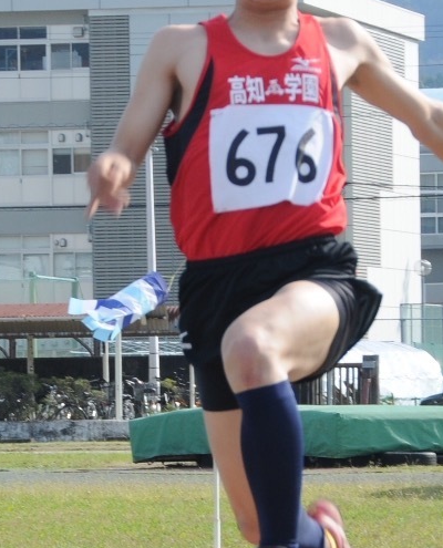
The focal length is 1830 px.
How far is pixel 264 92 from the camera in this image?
5.15m

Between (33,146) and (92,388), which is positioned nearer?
(92,388)

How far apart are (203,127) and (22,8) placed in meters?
59.9

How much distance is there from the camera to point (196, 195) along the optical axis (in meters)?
5.15

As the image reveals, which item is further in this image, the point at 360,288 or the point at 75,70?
the point at 75,70

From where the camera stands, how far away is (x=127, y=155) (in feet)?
16.3

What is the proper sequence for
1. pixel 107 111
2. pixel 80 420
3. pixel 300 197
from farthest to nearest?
1. pixel 107 111
2. pixel 80 420
3. pixel 300 197

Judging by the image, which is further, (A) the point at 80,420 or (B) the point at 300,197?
(A) the point at 80,420

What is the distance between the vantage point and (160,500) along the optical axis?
19510mm

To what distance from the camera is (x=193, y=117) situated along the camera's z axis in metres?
5.17

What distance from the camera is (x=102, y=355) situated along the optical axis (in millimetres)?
44438

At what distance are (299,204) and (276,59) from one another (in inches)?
17.0

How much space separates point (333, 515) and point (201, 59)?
1440 millimetres

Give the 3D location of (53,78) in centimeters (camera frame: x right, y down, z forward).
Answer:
(-594, -695, 6518)

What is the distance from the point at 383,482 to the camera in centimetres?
2170

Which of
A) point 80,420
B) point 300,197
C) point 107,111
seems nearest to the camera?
point 300,197

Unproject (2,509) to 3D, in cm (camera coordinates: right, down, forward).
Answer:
(-227, 245, 1899)

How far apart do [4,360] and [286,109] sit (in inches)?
1589

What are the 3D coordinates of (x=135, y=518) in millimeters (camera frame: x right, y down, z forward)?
(-816, 2327, 17375)

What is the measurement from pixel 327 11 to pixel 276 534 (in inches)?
2145

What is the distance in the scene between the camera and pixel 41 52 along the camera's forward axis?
214 feet

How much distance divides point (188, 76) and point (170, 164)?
11.3 inches

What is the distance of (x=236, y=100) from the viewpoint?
5136 mm
